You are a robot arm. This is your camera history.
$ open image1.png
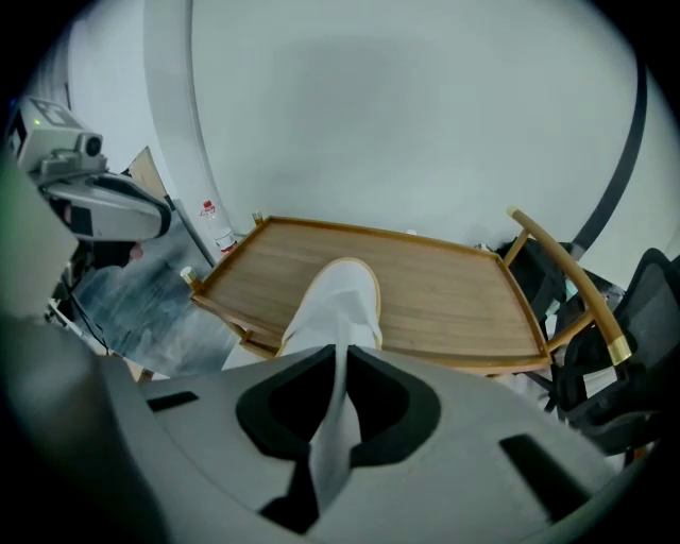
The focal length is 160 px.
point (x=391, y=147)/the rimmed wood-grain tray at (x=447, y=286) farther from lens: Point (x=391, y=147).
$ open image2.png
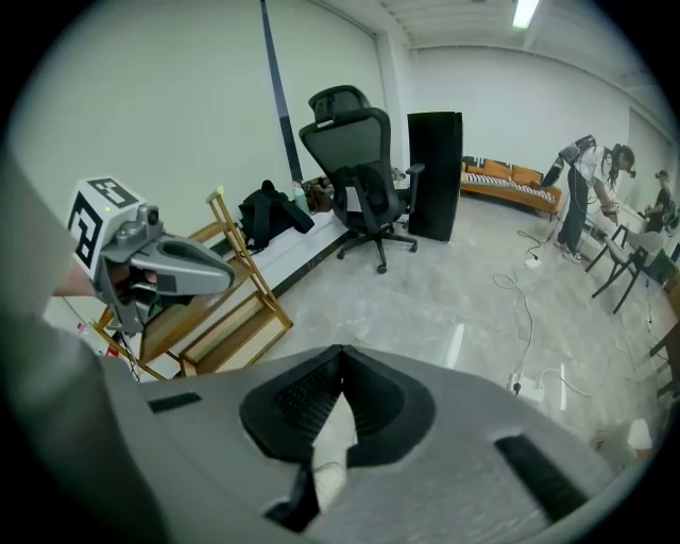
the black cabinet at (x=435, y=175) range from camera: 105 cm.
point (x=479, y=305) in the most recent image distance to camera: 80 cm.
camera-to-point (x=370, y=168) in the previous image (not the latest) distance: 44 cm.
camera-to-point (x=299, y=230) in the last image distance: 105 cm.
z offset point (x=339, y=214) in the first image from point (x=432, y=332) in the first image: 34 cm.
